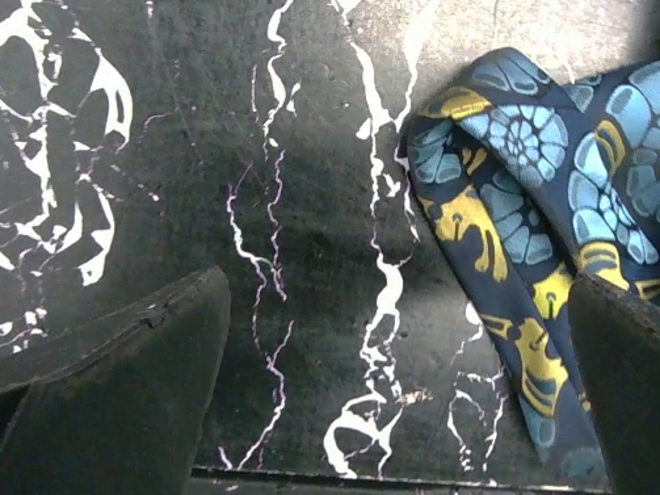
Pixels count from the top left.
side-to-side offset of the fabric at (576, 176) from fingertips 2.2 in to the right
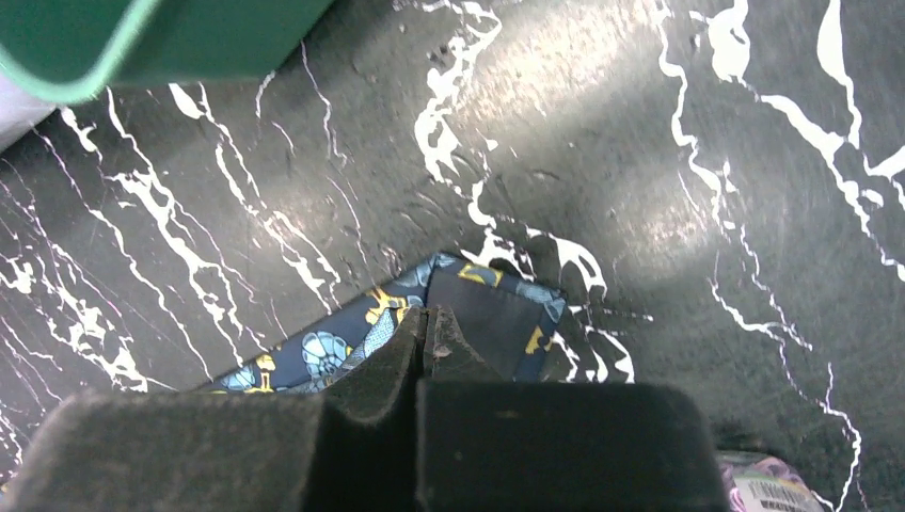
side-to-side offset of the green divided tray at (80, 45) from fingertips 4.3 in to the left
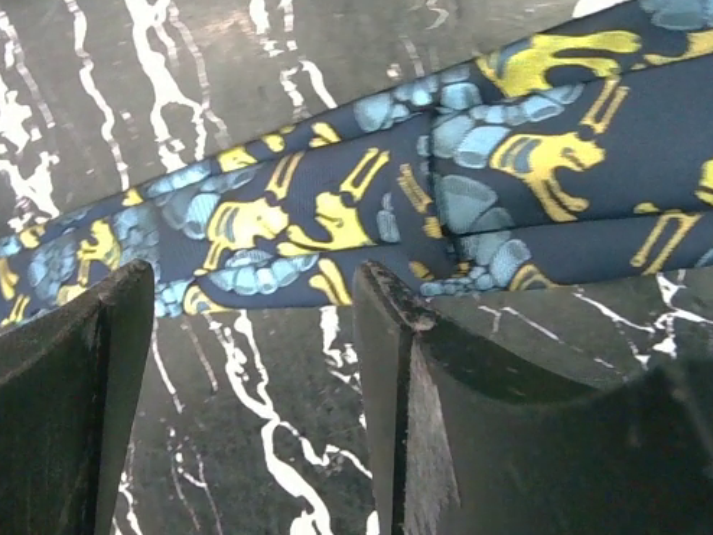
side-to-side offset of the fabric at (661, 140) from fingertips 3.9 in to the right
